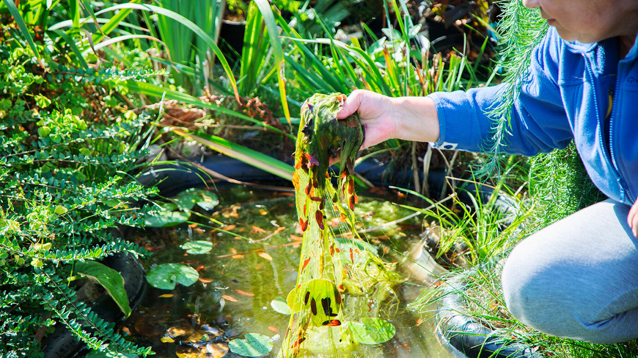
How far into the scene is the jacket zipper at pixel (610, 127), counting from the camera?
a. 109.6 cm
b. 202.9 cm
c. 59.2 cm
a. 109.6 cm
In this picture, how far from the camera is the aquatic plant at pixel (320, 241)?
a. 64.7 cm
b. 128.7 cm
b. 128.7 cm
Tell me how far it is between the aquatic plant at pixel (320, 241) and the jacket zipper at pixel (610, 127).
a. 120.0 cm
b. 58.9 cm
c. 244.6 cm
b. 58.9 cm
